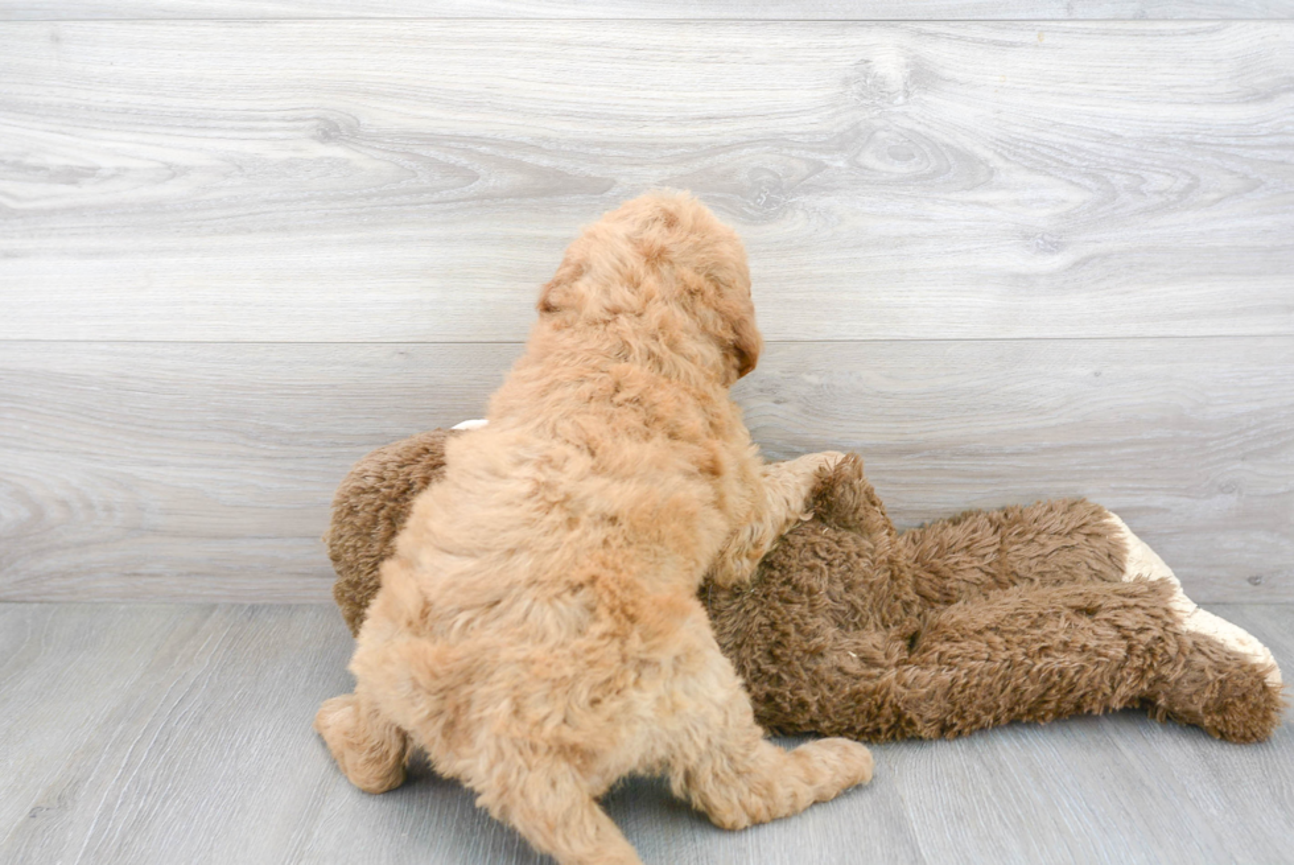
Question: Does the brown teddy bear lie beyond 12 inches of the camera? True or false?
Answer: True

Question: Which is farther away in this picture, point x=968, y=101 or point x=707, y=346?
Answer: Point x=968, y=101

Question: Compute the norm of the vector from point x=968, y=101 to the brown teddy bear at x=919, y=613.
Answer: 11.7 inches

Question: Tell me whether point x=1107, y=674 is closer to the camera than point x=582, y=457. True or false?
Answer: False

